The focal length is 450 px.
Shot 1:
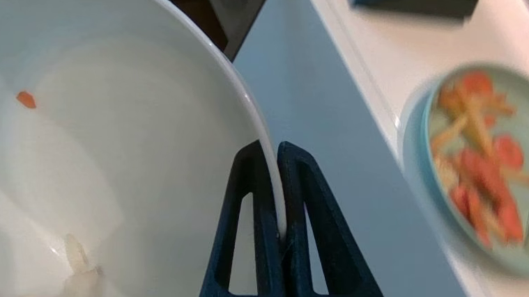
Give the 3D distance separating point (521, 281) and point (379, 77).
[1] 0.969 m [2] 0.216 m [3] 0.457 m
2
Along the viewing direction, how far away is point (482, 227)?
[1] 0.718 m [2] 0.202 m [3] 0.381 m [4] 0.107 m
3
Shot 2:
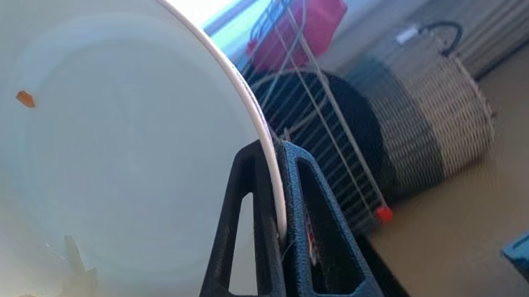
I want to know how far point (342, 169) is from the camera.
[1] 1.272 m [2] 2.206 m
1
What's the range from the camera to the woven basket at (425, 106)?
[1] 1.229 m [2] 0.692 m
1
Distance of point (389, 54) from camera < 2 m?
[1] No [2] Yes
2
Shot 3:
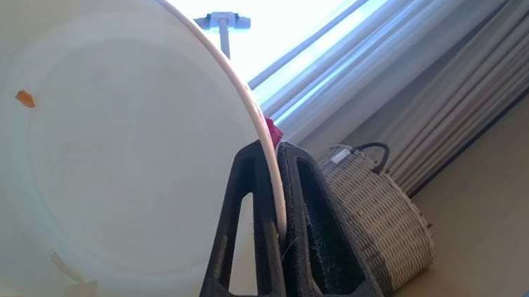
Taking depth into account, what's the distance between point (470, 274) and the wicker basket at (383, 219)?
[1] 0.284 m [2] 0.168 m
1
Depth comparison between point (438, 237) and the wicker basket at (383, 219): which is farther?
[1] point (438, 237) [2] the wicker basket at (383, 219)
1
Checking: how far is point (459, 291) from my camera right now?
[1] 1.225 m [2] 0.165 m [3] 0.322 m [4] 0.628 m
1
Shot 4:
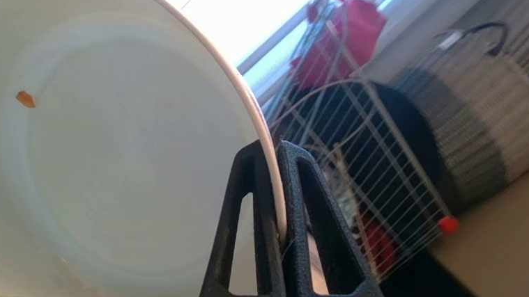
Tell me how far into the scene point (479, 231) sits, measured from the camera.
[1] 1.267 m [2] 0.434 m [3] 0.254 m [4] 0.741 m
1
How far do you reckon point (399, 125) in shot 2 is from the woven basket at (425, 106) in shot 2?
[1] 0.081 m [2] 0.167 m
1
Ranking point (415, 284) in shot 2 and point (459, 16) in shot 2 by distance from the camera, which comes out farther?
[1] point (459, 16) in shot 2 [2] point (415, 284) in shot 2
1
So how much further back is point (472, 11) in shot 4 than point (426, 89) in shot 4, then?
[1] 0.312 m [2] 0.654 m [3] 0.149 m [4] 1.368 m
1
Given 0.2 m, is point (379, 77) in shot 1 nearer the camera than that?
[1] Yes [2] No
2
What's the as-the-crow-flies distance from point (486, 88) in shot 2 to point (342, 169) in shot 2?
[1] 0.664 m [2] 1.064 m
1
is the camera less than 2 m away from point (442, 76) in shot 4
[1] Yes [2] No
1
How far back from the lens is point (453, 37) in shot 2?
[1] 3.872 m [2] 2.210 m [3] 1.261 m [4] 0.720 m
3
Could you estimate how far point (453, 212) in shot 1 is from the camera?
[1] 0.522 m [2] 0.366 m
2
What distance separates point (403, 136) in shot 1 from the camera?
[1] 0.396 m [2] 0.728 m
1
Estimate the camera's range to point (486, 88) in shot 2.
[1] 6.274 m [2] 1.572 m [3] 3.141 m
2
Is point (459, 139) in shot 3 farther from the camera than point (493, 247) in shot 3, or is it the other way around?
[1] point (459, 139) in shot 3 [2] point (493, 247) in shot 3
1
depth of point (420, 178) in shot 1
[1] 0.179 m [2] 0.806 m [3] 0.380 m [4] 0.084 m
3
